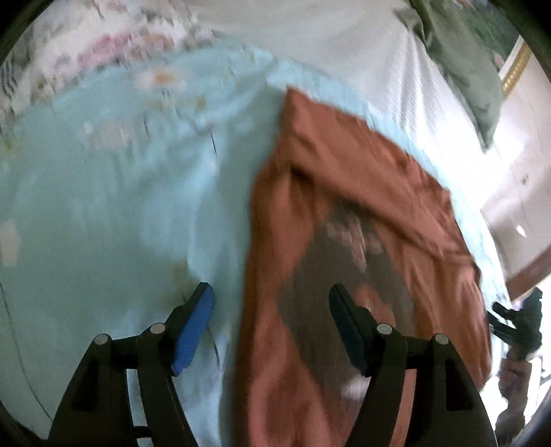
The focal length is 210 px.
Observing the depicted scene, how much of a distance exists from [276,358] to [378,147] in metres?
0.383

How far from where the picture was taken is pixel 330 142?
0.873 ft

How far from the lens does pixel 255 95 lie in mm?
271

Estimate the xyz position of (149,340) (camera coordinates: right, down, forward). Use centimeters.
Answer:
(-4.6, 4.1, 6.3)

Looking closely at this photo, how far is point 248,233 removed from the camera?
0.156m

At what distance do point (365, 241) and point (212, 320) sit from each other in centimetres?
16.1

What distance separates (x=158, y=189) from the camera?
14.3 centimetres

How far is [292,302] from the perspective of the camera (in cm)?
13.1

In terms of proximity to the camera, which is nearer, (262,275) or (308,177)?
(262,275)

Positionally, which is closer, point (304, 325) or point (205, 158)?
point (304, 325)

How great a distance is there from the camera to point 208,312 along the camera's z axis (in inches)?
4.07

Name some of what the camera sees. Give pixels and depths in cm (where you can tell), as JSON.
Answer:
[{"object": "green pillow", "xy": [461, 65]}, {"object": "floral pillow", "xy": [114, 44]}, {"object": "white striped sheet", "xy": [344, 37]}, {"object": "light blue floral bedspread", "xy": [103, 206], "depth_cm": 11.6}]

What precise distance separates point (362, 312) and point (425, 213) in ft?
1.087

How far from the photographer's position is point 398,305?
175mm

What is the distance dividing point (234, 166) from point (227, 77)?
0.211m

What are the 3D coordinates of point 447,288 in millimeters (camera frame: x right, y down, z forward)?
(266, 87, 233)

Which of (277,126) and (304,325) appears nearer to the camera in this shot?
(304,325)

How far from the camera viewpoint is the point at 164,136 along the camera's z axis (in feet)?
0.564
